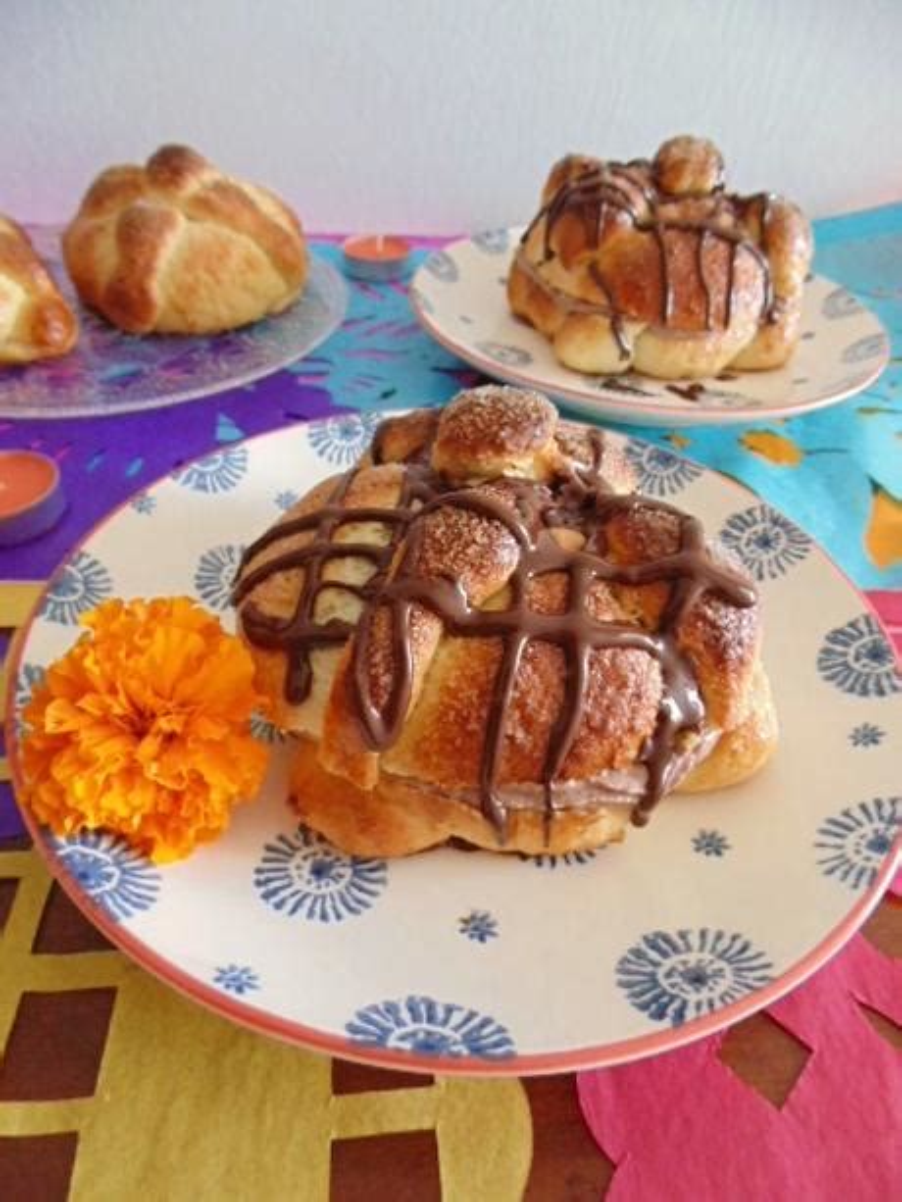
[request] When you look at this photo, can you tell me which of the two, the orange marigold flower or the white plate located at (642, 399), is positioned farther away from the camera that took it?
[reply] The white plate.
[request] Sanity check: how long is the white plate located at (642, 399) really? In cm, please.
[reply] 17.0 cm.
[request] How wide is the orange marigold flower, so I know how far to open the claw? In cm, please.
[reply] 5.5 cm.
